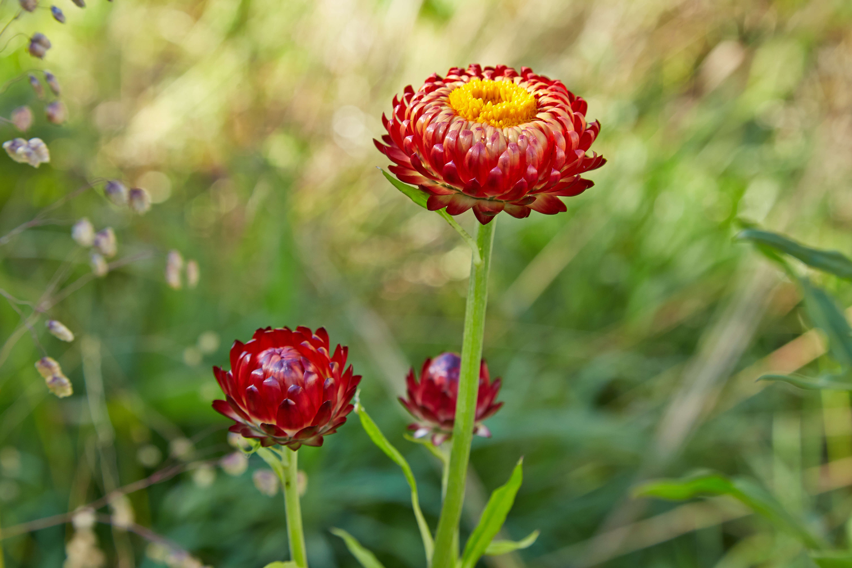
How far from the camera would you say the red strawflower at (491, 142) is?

0.194 meters.

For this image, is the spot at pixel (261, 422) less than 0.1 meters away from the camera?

No.

